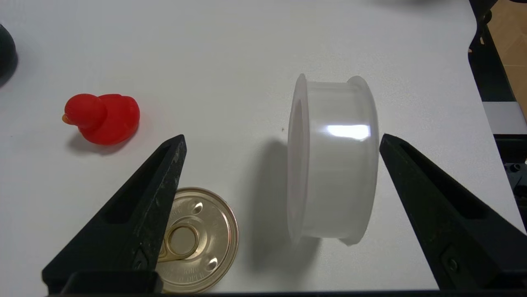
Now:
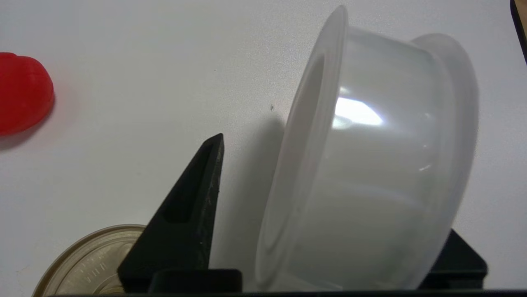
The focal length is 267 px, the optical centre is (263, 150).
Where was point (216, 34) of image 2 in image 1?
[246, 79]
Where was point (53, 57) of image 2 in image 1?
[139, 95]
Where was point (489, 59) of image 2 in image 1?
[451, 94]
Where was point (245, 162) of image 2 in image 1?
[263, 166]
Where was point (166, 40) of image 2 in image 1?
[212, 83]
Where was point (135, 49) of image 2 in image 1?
[191, 89]
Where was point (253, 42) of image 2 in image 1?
[271, 84]
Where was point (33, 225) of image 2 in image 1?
hidden
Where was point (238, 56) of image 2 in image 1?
[261, 94]
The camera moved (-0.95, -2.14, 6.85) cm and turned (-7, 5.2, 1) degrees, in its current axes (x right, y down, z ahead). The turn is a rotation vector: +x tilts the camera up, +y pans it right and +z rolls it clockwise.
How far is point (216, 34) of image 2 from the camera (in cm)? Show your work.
In image 1: (246, 79)
Lens distortion: small
Without the rotation = (246, 79) rotated by (7, -5.2, -1) degrees = (219, 42)
Shift in y = 42 - 34 = 8 px, too small to triangulate
Depth ~ 18.3 cm
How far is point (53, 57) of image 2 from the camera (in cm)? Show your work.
In image 1: (139, 95)
Lens distortion: small
Without the rotation = (139, 95) rotated by (7, -5.2, -1) degrees = (102, 59)
Shift in x = 102 - 53 = 49 px
Pixels from centre = 102 - 263 = -161 px
Depth = (focal length * move right - pixels from centre * move ahead) / shift = (267 * (-0.95) - (-161) * 6.85) / 49 = (-253.65 - (-1102.85)) / 49 = 849.2 / 49 = 17.3 cm
